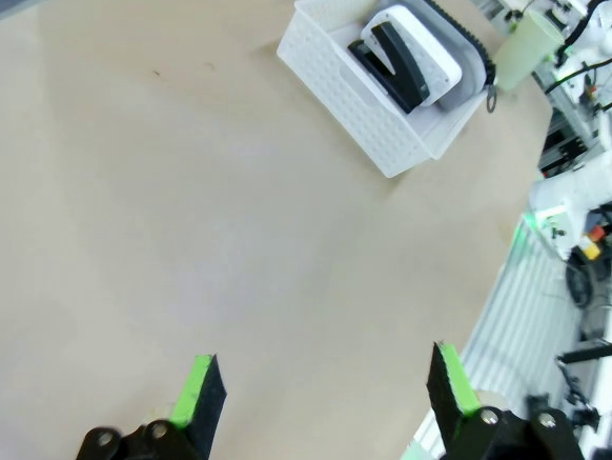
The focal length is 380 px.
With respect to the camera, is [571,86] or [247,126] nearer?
[247,126]

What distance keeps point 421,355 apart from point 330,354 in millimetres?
109

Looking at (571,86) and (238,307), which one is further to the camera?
(571,86)

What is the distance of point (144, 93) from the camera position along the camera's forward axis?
315mm

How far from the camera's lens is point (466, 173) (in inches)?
19.76

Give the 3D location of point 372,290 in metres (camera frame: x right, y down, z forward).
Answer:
(0.065, 0.058, 0.363)

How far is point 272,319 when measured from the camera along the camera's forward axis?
0.31m

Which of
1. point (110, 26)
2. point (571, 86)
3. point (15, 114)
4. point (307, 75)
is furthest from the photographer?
point (571, 86)

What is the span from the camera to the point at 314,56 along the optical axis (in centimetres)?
37.0

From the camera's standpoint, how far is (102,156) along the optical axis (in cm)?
28.0

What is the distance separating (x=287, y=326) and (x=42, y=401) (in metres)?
0.20

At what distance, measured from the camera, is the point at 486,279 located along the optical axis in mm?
454

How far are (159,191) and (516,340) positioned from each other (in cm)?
71.1

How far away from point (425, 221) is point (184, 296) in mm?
281

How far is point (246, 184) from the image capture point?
13.19 inches

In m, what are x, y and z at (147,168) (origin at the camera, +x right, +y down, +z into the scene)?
(-0.131, -0.051, 0.296)

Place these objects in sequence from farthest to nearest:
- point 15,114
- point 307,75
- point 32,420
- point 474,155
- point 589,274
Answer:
point 589,274 > point 474,155 > point 307,75 > point 15,114 > point 32,420

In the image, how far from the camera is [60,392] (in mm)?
212

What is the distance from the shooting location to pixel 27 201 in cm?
24.0

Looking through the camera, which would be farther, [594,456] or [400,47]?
[594,456]

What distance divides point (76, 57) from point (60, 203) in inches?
5.99

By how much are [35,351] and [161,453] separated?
20.8 cm

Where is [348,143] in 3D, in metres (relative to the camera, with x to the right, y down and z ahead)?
(0.047, -0.094, 0.410)
